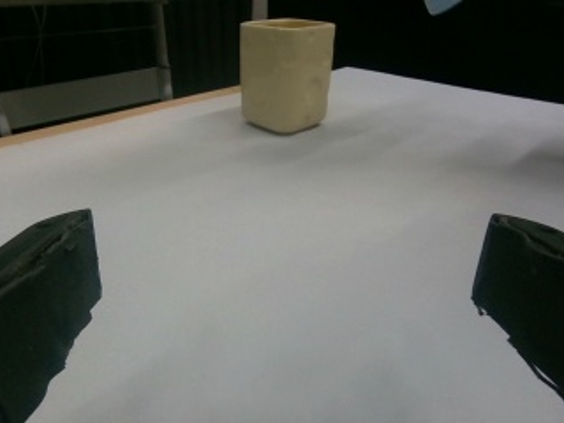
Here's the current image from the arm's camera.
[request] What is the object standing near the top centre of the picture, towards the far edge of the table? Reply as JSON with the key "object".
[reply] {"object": "cup"}
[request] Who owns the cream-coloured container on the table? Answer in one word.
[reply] Unknown
[request] Pixel (519, 238) and the cup at (286, 74): which is further from the camera?
[reply] the cup at (286, 74)
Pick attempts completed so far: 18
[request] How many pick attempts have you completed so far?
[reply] 18 pick attempts
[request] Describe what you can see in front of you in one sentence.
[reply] A cream-coloured, squarish cup stands towards the far side of a white table, with my two dark gripper fingers showing at the left and right edges.
